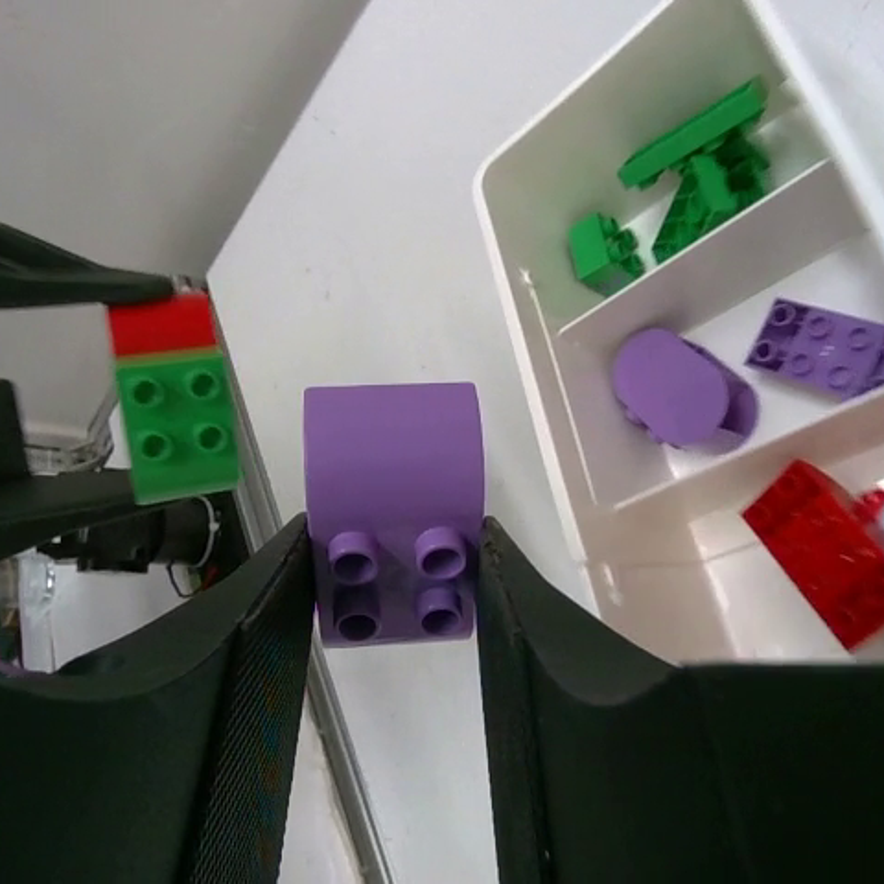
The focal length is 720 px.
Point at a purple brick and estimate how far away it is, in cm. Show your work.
Position in the image: (389, 507)
Edges: (390, 385), (402, 643)
Span in the image = √((402 − 390)² + (643 − 385)²) = 258 px
Real span ≈ 5.1 cm
Depth = focal length × real span / span in the image = 720 × 5.1 / 258 = 14.2 cm
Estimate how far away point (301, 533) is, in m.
0.134
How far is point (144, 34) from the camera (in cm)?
62.8
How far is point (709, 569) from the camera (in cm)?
33.1
